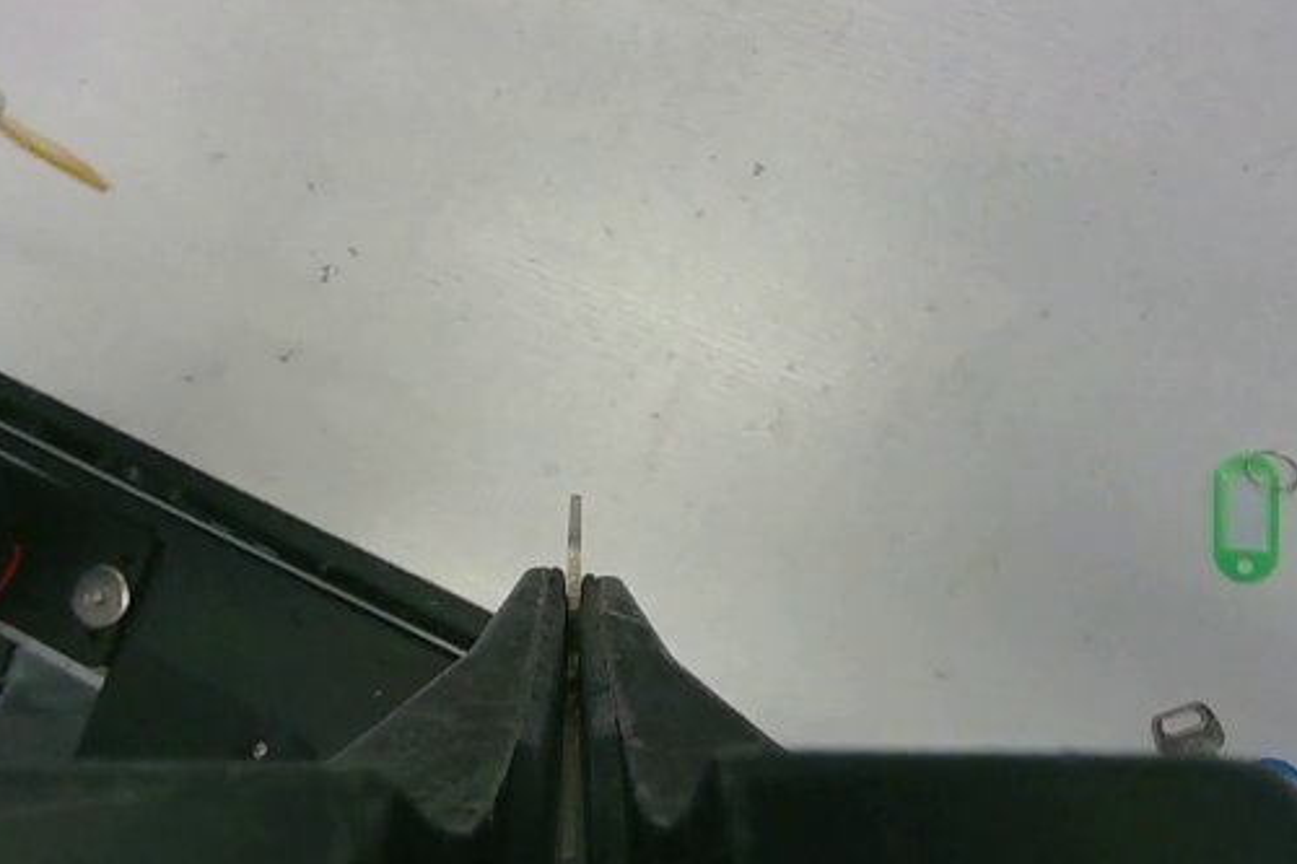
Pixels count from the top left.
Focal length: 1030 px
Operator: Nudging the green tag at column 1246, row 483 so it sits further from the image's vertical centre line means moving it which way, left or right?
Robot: right
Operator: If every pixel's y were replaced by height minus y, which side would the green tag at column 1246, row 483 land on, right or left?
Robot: right
